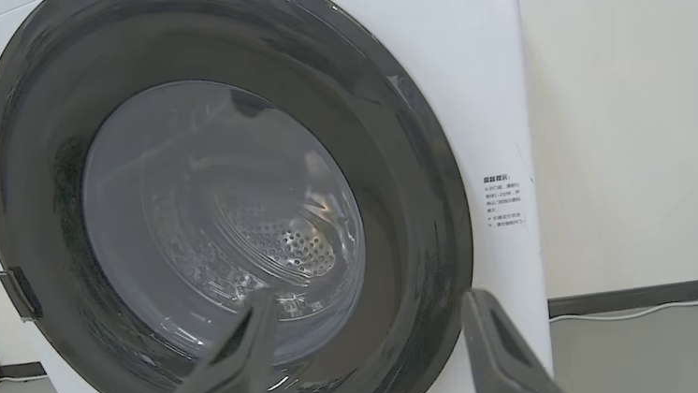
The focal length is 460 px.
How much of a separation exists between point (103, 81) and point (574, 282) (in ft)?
2.514

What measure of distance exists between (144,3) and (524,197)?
327mm

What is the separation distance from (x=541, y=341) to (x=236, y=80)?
33.8cm

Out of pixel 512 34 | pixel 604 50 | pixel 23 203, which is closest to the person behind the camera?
pixel 512 34

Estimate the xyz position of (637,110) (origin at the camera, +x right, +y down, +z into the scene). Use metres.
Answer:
(0.433, -0.128, 0.680)

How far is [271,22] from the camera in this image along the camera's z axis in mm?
342

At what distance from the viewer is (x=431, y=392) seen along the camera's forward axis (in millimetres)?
425

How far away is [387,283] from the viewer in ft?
1.237

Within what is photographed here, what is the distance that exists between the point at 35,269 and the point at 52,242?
3.6 cm

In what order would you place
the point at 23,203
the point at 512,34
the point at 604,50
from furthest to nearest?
1. the point at 604,50
2. the point at 23,203
3. the point at 512,34

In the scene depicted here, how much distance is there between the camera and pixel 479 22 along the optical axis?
0.332 m

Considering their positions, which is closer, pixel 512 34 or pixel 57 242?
pixel 512 34

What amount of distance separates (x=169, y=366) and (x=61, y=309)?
128mm

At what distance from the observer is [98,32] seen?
0.374 m

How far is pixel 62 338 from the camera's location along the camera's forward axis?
0.493 meters

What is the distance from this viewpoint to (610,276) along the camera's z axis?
0.780 meters

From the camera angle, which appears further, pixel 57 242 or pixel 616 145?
pixel 616 145

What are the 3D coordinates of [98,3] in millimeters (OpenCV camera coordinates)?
(-190, -147, 363)

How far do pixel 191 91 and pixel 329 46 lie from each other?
0.457ft

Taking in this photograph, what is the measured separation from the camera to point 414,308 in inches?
14.57

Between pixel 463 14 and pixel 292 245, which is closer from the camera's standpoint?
pixel 463 14

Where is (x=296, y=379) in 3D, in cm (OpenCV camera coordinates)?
(-4.9, 17.4, 42.9)

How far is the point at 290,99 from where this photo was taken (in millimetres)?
365
